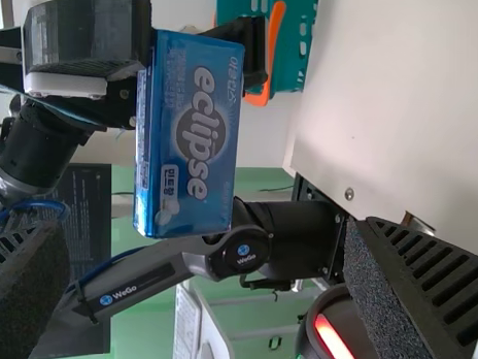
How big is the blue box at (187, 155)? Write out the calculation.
True size ≈ 7.4 cm
Edges: (184, 235), (192, 35)
Apparent size = √((192 - 184)² + (235 - 35)²) = 200 px
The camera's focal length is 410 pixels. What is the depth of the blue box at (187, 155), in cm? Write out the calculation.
Distance = focal length · true size / apparent size = 410 · 7.4 / 200 = 15.2 cm
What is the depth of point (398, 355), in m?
0.081
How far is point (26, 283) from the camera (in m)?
0.089
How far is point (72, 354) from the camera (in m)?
1.045
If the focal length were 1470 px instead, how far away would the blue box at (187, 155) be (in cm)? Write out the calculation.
Distance = focal length · true size / apparent size = 1470 · 7.4 / 200 = 54.4 cm
